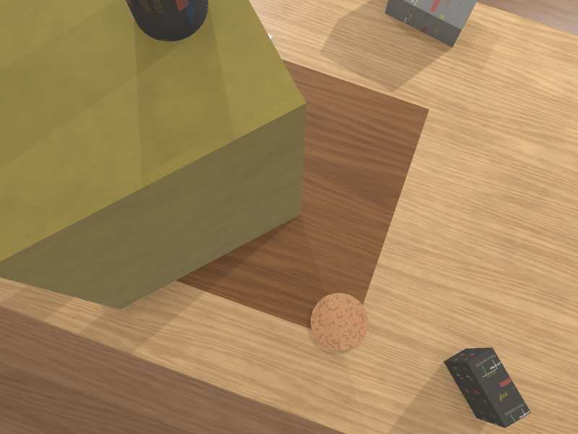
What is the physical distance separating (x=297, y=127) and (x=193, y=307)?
565 mm

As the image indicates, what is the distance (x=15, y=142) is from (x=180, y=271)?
0.541 m

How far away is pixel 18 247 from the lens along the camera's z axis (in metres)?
0.723

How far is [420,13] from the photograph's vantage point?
131.2 cm

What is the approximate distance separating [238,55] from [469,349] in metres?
0.679

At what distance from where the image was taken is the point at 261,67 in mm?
747

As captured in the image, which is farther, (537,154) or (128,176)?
(537,154)

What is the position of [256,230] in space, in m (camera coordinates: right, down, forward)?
(-0.047, 0.019, 1.252)

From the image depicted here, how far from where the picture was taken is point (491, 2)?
2.260 m

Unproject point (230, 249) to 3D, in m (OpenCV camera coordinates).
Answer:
(-0.087, 0.048, 1.298)

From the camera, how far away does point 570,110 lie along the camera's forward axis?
1350 mm

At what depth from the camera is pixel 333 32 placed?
4.502 feet

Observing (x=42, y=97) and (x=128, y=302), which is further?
(x=128, y=302)

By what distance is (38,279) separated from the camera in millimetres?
853

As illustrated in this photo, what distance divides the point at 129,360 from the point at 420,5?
1.209 metres

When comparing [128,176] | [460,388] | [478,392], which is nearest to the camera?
[128,176]

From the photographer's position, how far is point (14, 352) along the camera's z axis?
6.969 ft

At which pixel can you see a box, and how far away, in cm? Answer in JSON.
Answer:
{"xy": [487, 386], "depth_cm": 111.1}
